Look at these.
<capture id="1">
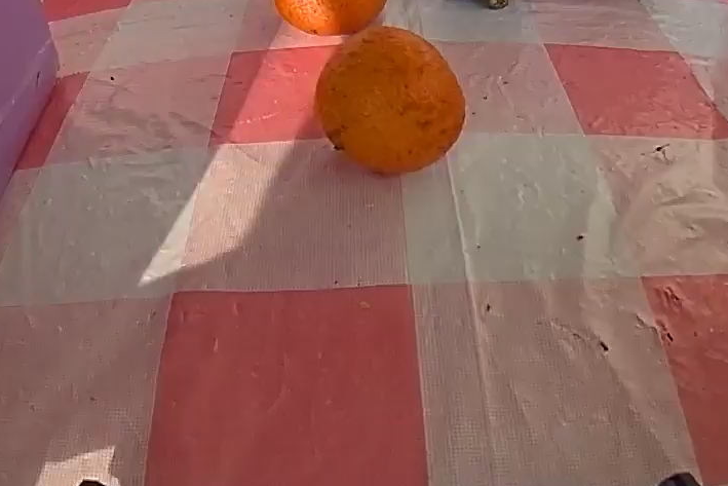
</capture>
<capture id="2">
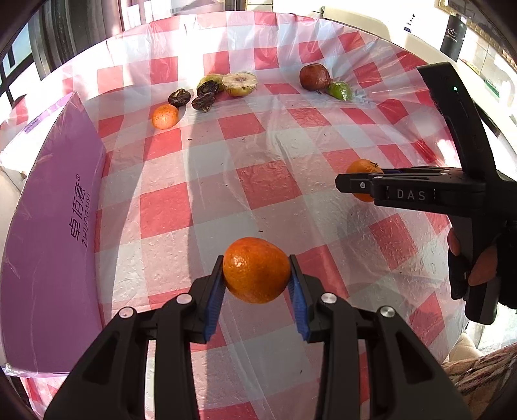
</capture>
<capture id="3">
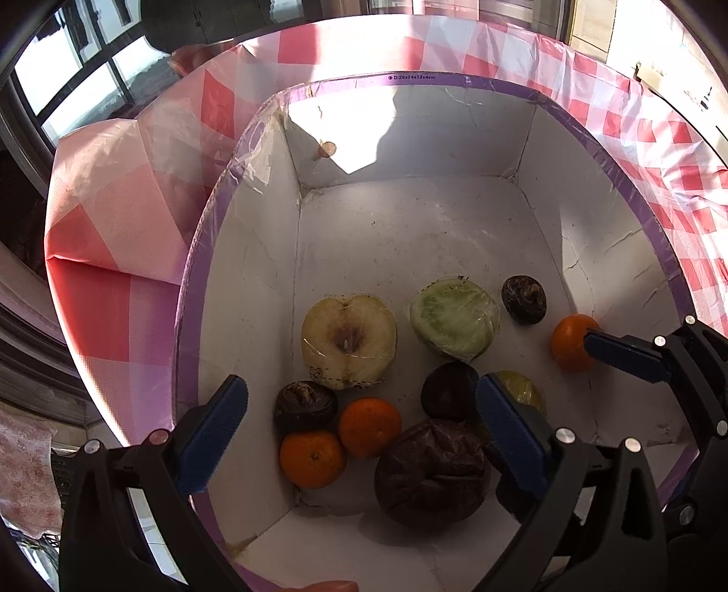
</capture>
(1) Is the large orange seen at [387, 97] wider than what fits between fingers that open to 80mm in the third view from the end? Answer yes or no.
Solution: no
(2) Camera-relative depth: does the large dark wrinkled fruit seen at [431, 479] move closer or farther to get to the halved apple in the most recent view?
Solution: farther
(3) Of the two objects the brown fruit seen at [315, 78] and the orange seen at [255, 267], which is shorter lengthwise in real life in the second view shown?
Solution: the orange
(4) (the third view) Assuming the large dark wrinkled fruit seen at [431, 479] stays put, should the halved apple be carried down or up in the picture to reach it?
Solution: down
